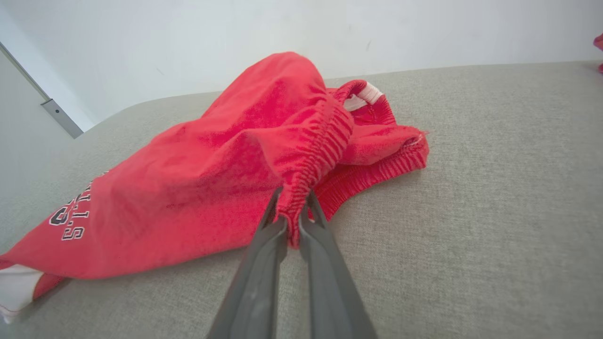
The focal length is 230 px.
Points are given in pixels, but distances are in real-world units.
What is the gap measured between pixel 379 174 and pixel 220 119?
0.112m

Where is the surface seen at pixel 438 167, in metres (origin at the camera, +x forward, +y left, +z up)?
(0.159, -0.094, 0.014)

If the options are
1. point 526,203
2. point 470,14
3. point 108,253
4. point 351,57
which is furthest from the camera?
point 351,57

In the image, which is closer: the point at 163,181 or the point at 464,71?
the point at 163,181

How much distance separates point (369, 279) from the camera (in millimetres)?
120

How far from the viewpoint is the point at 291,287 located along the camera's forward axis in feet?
0.415

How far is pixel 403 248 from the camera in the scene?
126mm

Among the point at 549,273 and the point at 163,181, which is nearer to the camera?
the point at 549,273

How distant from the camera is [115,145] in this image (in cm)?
34.0

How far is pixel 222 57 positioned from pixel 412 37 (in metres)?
0.422

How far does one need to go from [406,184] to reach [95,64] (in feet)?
3.130

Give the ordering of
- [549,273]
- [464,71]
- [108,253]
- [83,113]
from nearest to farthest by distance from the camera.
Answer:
[549,273] < [108,253] < [464,71] < [83,113]

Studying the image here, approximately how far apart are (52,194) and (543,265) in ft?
1.534

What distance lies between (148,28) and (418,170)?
2.362ft

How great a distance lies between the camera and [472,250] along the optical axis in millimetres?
117

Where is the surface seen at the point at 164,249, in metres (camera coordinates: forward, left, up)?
(0.147, 0.089, -0.040)

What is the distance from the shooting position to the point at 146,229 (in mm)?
152

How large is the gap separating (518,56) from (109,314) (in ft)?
2.092

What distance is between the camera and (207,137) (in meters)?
0.146

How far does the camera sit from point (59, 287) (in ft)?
0.567

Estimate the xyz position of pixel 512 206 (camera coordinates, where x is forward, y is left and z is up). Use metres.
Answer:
(0.128, -0.119, -0.011)

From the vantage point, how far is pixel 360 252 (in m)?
0.130
